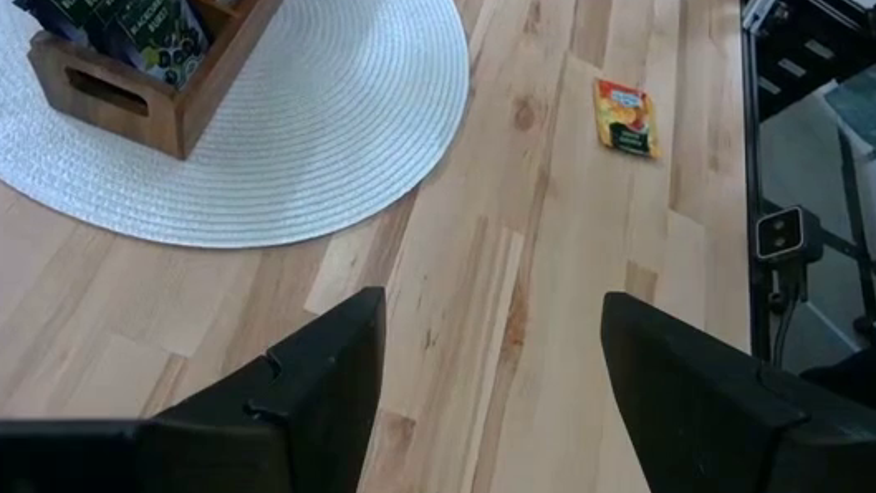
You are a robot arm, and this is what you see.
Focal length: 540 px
Operator: Does the brown wooden tray at (98, 90) sit on the left-hand side of the gripper in this picture? Write 1 for yes and 0 for no.
Robot: 1
Operator: Tool tip moves 10 centimeters along its heading. Still short of the brown wooden tray at (98, 90) afterwards? Write 1 for yes and 0 for no.
Robot: 1
Operator: Before grasping, in my camera's picture, do I need to go up or down to point straight at the brown wooden tray at (98, 90)?
Robot: Up.
